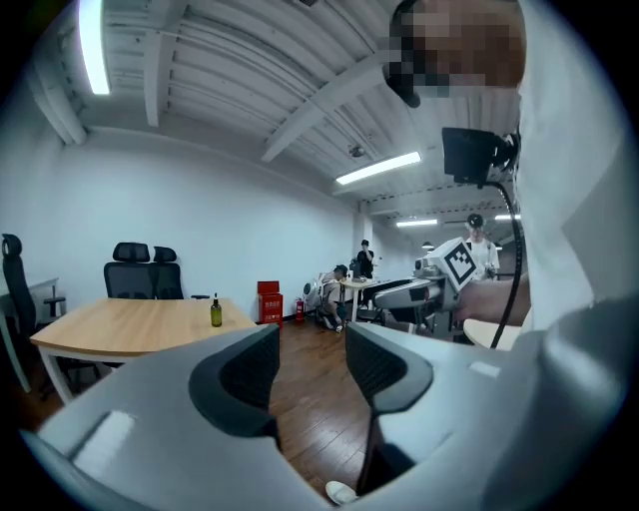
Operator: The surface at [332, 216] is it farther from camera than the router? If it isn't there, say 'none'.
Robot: none
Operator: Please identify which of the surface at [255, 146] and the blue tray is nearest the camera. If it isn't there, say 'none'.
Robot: none
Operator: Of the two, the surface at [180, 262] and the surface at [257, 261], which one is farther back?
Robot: The surface at [257, 261].
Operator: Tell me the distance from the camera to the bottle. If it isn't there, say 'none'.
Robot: Approx. 0.72 meters.
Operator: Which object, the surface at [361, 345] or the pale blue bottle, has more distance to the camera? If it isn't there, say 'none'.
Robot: none
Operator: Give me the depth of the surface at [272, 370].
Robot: Approx. 0.09 meters.
